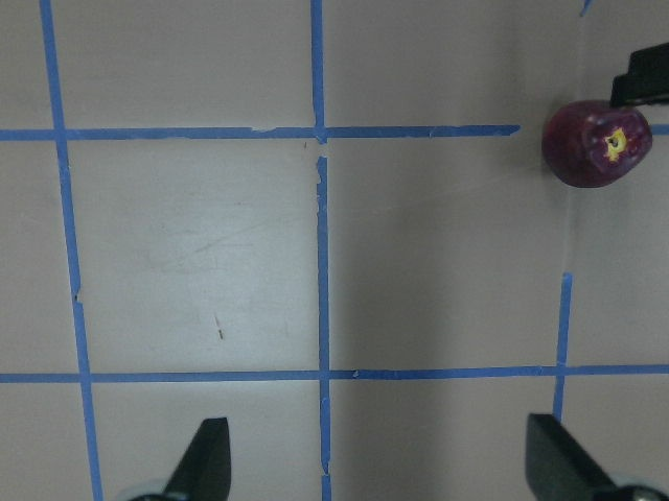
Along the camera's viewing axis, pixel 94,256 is 18 in out.
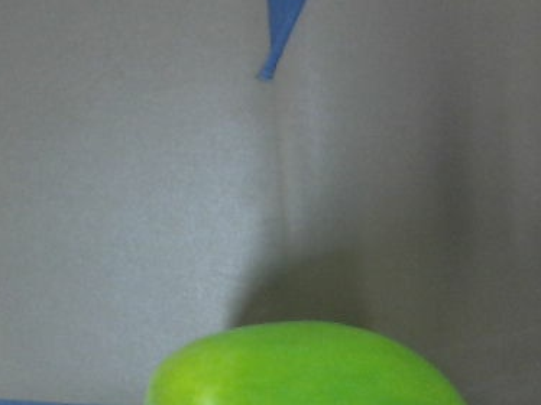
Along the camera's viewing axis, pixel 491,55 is 7 in out.
